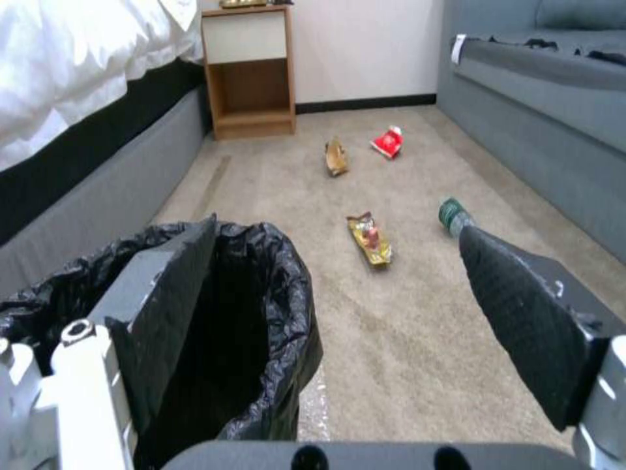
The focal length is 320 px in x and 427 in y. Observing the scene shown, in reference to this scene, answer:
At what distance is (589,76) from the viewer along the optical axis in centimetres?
77.3

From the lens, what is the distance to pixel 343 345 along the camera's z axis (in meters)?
0.606

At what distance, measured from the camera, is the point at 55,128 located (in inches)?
24.16

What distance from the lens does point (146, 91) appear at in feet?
3.520

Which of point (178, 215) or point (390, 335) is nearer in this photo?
point (390, 335)

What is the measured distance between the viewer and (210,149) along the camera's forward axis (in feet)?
4.921

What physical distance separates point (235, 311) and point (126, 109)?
2.674 ft

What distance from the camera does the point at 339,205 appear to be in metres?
1.023

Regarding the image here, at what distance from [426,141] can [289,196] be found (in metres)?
0.694

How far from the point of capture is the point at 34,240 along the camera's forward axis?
23.78 inches

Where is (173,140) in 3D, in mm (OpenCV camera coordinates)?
(-526, -262, 1192)

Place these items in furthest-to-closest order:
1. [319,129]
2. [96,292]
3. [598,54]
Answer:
1. [319,129]
2. [598,54]
3. [96,292]

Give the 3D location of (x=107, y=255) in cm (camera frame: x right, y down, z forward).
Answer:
(-22.0, 1.8, 33.6)

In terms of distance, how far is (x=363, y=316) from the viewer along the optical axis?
2.158ft

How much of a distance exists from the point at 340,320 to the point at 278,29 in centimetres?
113.1

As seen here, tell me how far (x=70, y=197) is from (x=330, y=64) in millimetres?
1418

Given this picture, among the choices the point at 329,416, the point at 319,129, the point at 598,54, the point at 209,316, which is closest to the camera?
the point at 209,316

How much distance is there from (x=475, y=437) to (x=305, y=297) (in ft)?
1.213

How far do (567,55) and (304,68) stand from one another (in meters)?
1.237

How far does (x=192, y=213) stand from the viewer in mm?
1039

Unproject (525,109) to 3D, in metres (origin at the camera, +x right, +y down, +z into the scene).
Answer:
(0.682, -0.299, 1.015)

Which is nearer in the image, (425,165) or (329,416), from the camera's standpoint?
(329,416)

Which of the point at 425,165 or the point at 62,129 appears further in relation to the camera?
the point at 425,165
